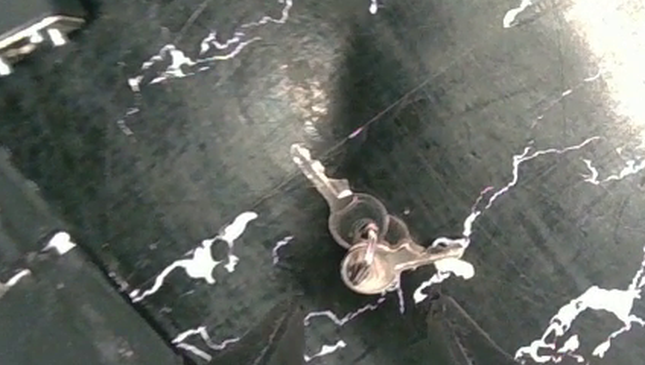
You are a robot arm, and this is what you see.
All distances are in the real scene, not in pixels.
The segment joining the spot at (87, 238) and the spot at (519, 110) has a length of 12 centimeters.
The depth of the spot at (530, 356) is 18 centimeters.
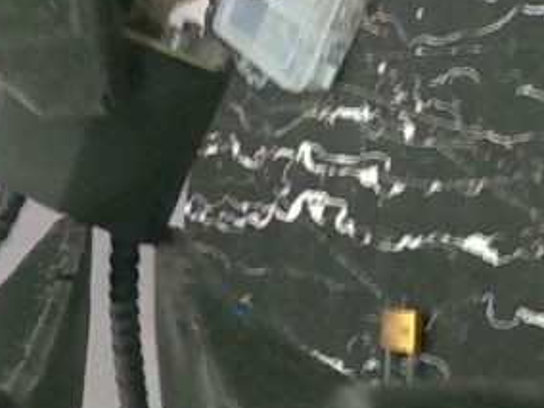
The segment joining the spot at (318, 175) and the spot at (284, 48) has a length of 10 centimeters.
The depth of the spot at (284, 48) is 66 centimeters.
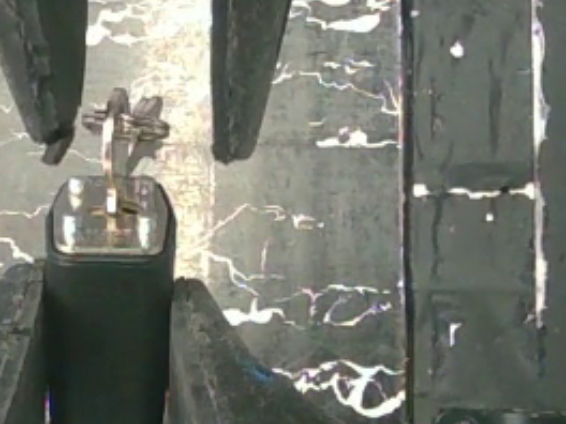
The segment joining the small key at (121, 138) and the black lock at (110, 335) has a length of 3 centimeters.
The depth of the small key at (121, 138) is 13 centimeters.
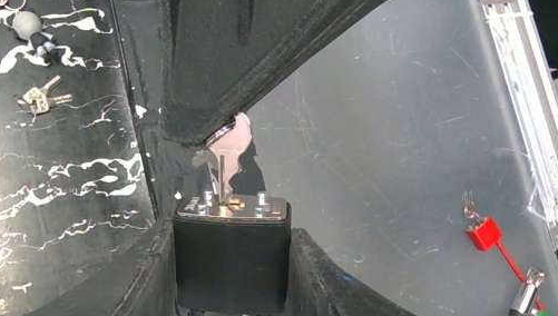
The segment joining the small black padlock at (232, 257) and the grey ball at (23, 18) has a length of 43 centimeters.
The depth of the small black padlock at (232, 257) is 13 centimeters.
